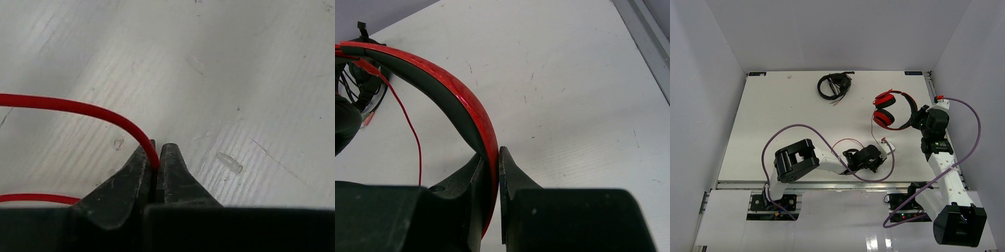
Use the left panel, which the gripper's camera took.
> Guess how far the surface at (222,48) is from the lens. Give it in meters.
0.167 m
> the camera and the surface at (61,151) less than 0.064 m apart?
No
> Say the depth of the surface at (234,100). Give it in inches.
6.5 in
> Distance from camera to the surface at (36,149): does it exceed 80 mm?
Yes
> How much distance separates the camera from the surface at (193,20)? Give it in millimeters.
167 mm
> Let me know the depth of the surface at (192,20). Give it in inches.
6.6 in
